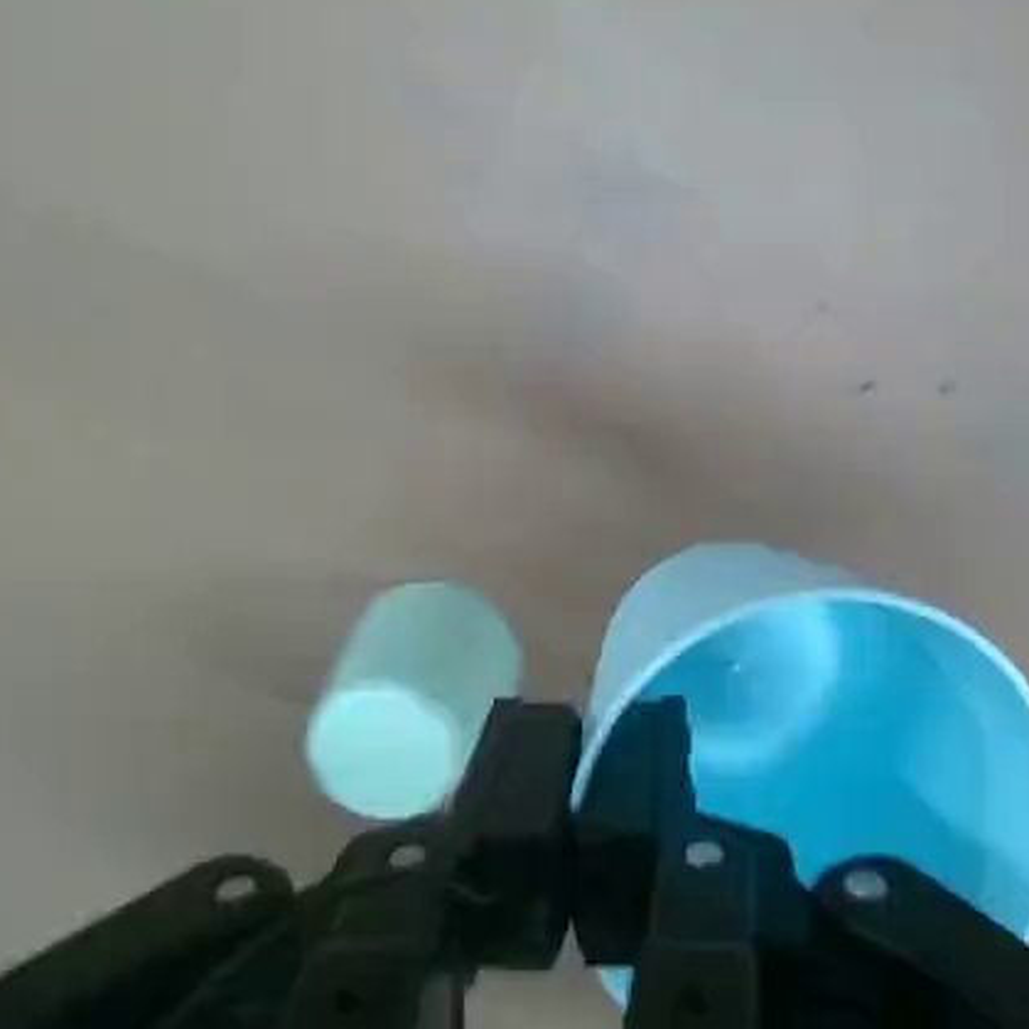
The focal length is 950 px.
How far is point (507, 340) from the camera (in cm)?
39.2
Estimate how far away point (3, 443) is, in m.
0.409
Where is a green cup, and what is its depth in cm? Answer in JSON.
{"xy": [413, 701], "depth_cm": 33.8}
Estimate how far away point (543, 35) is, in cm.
36.7
